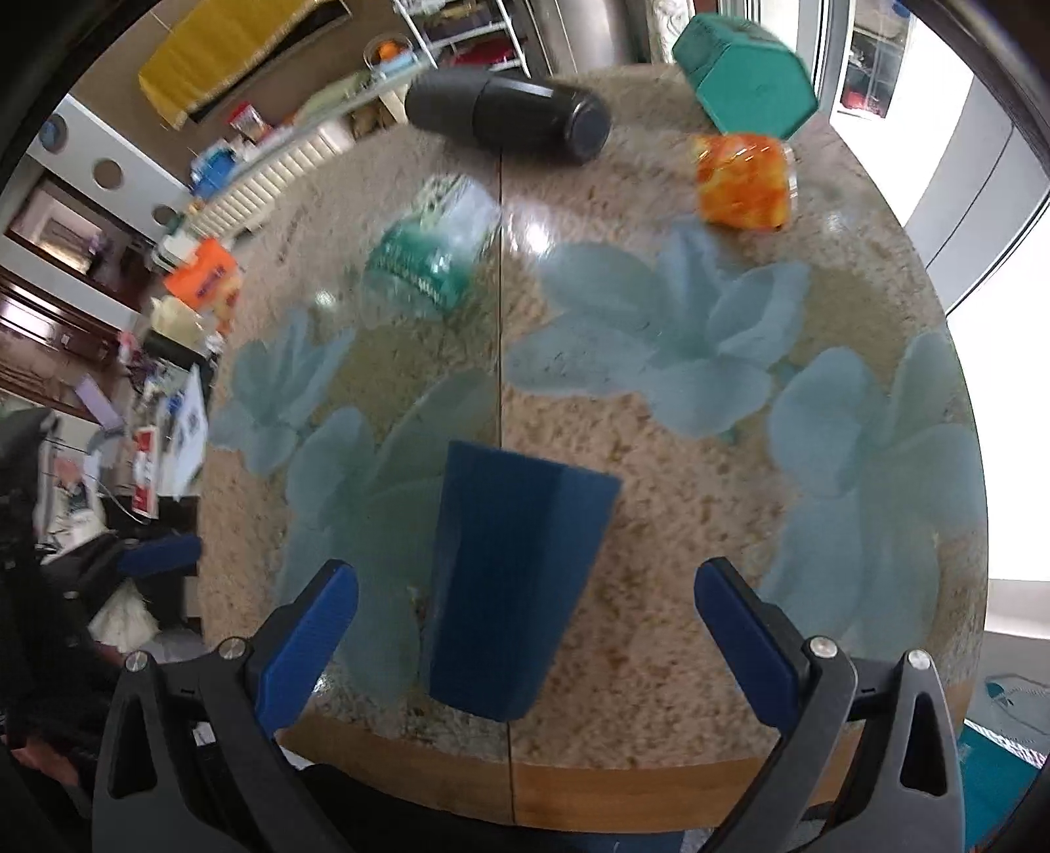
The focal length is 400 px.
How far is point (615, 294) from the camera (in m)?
0.23
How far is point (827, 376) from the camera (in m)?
0.18
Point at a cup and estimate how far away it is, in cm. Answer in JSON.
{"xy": [512, 584], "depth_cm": 14.6}
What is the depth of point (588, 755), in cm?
17.4
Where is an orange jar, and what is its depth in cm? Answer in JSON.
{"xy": [745, 181], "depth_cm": 16.6}
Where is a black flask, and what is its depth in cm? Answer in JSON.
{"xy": [506, 115], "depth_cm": 22.1}
